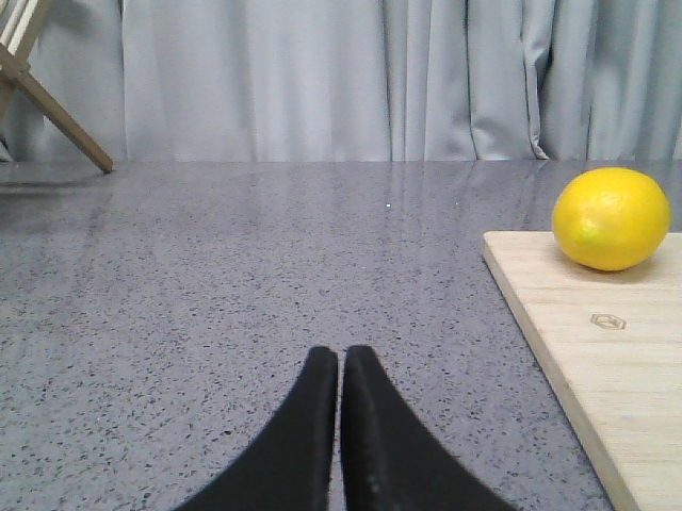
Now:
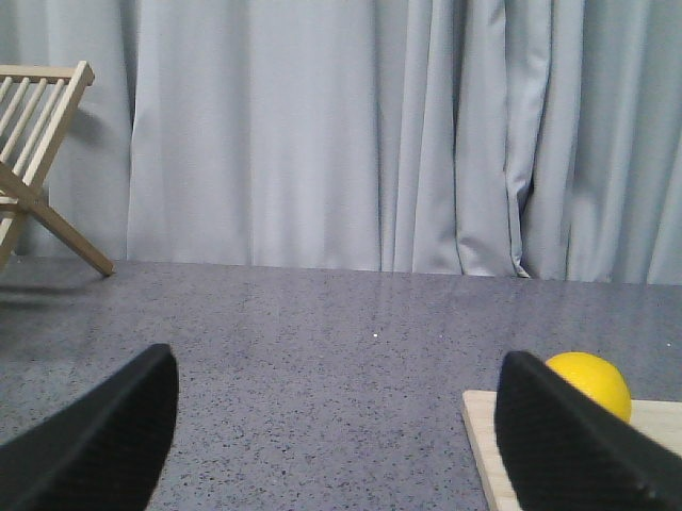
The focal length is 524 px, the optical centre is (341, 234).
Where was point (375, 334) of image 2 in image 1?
[388, 205]
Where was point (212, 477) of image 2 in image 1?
[222, 309]
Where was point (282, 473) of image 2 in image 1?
[296, 303]
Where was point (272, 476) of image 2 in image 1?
[285, 306]
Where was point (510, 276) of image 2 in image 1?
[529, 158]
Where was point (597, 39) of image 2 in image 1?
out of view
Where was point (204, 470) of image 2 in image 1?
[213, 304]
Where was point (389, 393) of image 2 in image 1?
[404, 244]
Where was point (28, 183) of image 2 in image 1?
[13, 53]
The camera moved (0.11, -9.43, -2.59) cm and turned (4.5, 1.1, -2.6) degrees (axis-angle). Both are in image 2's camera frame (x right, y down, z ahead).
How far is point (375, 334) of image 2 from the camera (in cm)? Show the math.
Same point in image 1: (388, 205)
Lens distortion: small
Corrected for the turn = (388, 205) rotated by (-4.5, -1.1, 2.6) degrees = (378, 248)
Disparity in y = 248 - 334 = -86 px
Pixels from centre = 248 - 234 = 14 px
Depth = (focal length × move down - pixels from centre × move ahead) / disparity = (524 × (-9.43) - 14 × (-2.59)) / (-86) = (-4941.32 - (-36.26)) / (-86) = -4905.06 / (-86) = 57.0 cm
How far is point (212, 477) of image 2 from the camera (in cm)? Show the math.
Same point in image 1: (222, 309)
Lens distortion: small
Corrected for the turn = (222, 309) rotated by (-4.5, -1.1, 2.6) degrees = (205, 346)
Disparity in y = 346 - 477 = -131 px
Pixels from centre = 346 - 234 = 112 px
Depth = (focal length × move down - pixels from centre × move ahead) / disparity = (524 × (-9.43) - 112 × (-2.59)) / (-131) = (-4941.32 - (-290.08)) / (-131) = -4651.24 / (-131) = 35.5 cm
